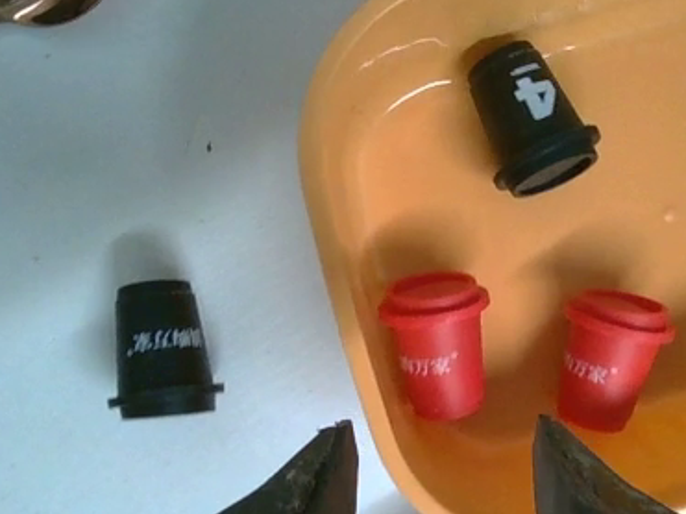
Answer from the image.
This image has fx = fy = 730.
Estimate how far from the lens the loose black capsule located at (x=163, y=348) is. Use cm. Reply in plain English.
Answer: The camera is 22.6 cm from the loose black capsule located at (x=163, y=348).
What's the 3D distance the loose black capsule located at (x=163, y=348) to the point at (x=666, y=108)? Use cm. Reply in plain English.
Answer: 18.8 cm or so.
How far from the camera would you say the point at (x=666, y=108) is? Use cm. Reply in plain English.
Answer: Estimated at 25.0 cm.
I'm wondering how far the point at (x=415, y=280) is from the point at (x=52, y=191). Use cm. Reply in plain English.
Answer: Best guess: 12.5 cm.
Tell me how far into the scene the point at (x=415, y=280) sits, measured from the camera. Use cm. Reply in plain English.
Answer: 24.0 cm or so.
